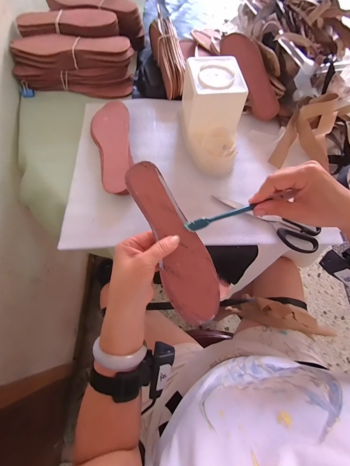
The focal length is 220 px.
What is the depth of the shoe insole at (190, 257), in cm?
29.6
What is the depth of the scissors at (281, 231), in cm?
40.1
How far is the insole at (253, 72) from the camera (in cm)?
49.2
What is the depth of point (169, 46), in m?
0.497
